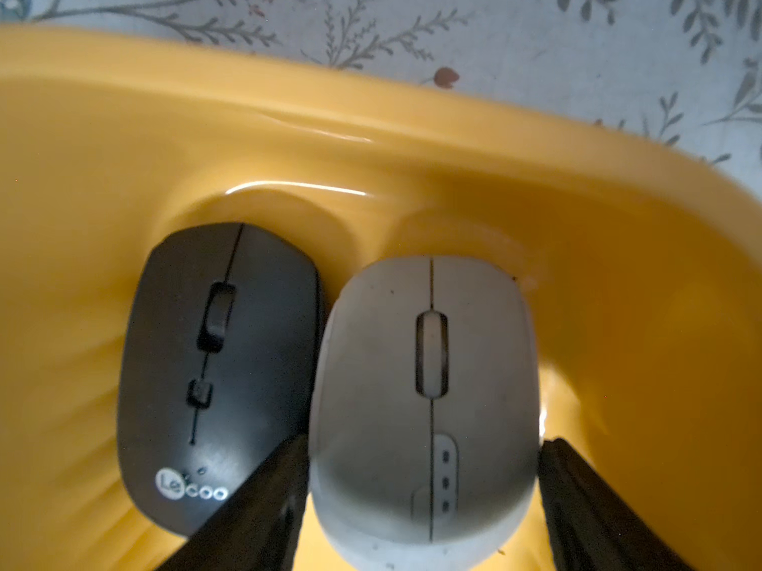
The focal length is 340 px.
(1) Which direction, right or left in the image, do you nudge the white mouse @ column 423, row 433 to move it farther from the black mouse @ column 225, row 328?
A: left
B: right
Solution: B
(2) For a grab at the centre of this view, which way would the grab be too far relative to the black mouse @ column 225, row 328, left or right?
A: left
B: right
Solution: B
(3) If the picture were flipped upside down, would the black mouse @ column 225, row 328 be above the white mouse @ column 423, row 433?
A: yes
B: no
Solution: B
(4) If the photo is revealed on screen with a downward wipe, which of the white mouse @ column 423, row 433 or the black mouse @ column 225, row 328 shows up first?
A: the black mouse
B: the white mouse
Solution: A
